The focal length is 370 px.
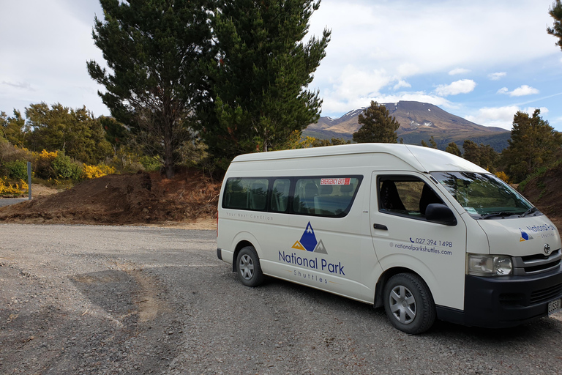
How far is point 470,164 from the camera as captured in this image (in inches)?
203

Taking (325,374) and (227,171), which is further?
(227,171)

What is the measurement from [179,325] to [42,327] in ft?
5.77

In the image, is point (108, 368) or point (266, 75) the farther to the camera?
point (266, 75)

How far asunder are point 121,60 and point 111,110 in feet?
9.65

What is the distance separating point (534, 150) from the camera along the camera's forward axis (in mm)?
40000

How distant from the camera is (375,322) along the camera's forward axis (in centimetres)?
486

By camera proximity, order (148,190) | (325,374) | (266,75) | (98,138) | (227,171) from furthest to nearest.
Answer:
(98,138)
(148,190)
(266,75)
(227,171)
(325,374)

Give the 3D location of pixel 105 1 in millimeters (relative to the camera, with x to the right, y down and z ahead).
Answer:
(-10218, -10813, 21203)

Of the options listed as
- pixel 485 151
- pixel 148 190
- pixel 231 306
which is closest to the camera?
pixel 231 306

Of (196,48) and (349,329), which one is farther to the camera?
(196,48)

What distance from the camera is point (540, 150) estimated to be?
40.1 metres

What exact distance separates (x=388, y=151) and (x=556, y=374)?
9.45ft

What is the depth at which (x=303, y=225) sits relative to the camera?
5703mm

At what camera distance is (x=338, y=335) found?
449 cm

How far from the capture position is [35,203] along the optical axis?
21547mm

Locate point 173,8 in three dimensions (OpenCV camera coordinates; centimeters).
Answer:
(-626, -1038, 2119)

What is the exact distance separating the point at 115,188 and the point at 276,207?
729 inches

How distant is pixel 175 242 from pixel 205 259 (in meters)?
3.18

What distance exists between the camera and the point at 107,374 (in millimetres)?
3615

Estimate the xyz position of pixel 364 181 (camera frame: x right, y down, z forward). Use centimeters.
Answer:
(114, -8, 498)

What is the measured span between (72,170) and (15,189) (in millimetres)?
5920

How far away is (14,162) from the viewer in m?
36.3
